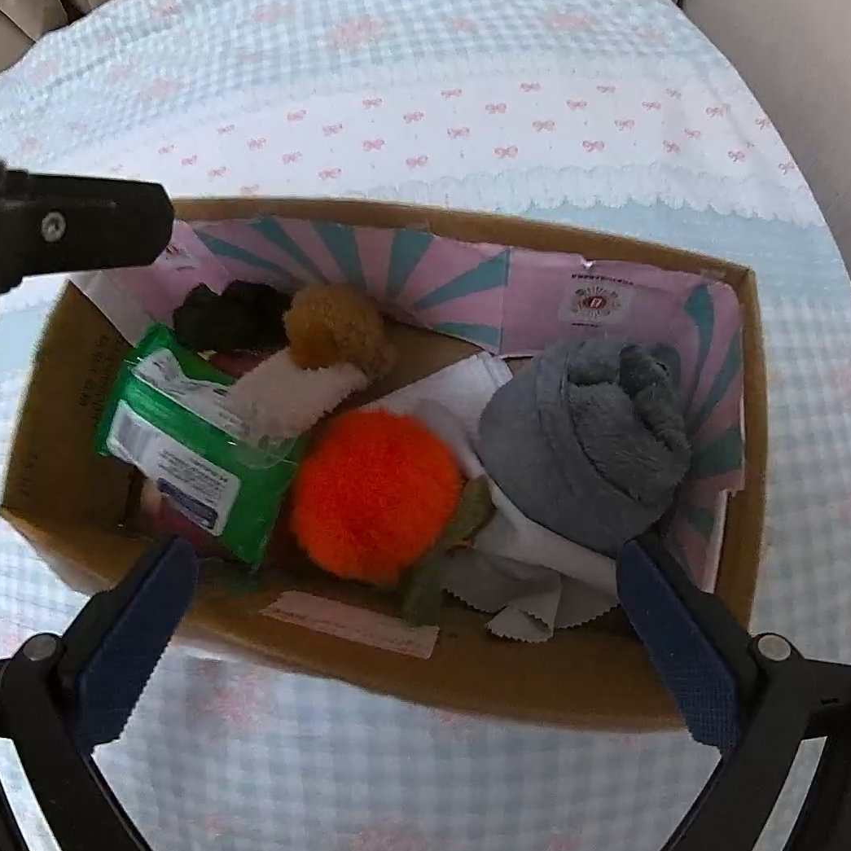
Distance between the light blue checked sheet located at (489,59) and the grey cloth located at (584,441) please
Answer: 13 inches
Distance between the orange pompom located at (375,489) and the small cardboard box located at (72,500) please
Answer: 7 inches
Distance between the brown plush located at (335,323) and the green wipes packet located at (167,423) please
Answer: 3 inches
